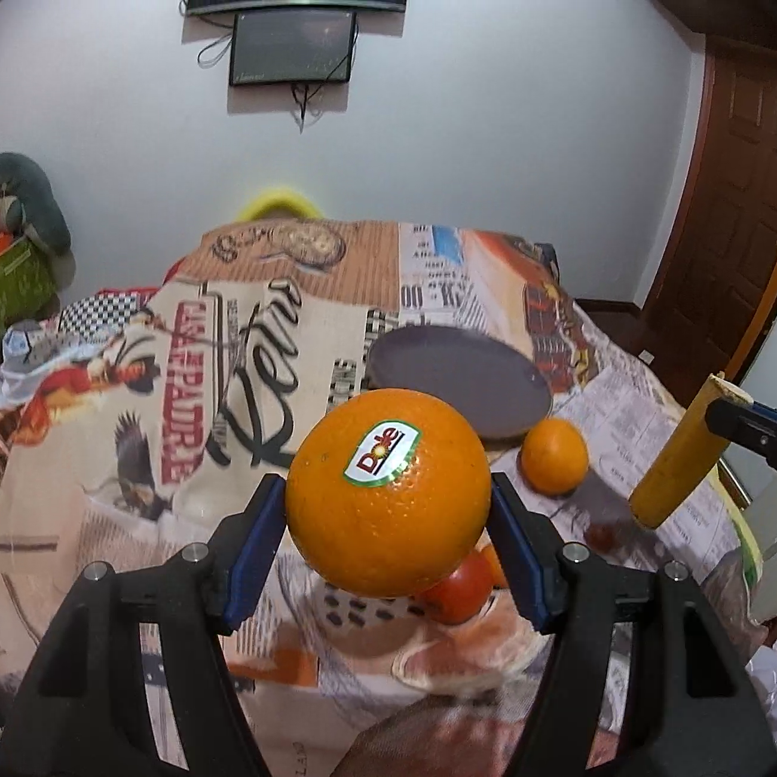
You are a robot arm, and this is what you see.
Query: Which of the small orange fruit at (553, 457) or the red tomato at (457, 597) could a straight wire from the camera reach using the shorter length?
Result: the red tomato
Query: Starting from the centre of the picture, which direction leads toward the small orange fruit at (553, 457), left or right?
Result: right
